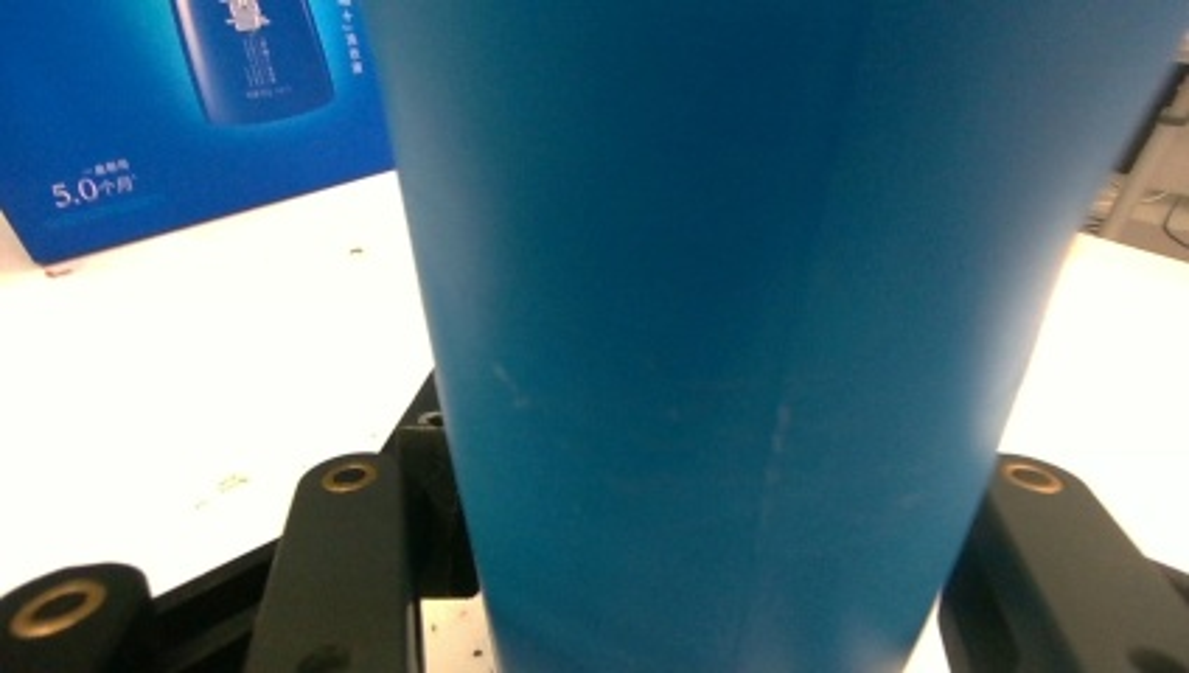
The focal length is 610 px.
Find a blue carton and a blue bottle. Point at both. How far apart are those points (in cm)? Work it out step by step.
Blue carton: pixel (192, 110), depth ≈ 29.9 cm
Blue bottle: pixel (250, 37), depth ≈ 30.2 cm
Gap in the image plane ≈ 4.7 cm
Depth gap = 30.2 - 29.9 = 0.3 cm
Distance = sqrt(gap in the image plane^2 + depth gap^2) = sqrt(4.7^2 + 0.3^2) = 4.7 cm
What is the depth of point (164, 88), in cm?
28.8
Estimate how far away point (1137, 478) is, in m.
0.19
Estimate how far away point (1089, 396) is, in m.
0.22
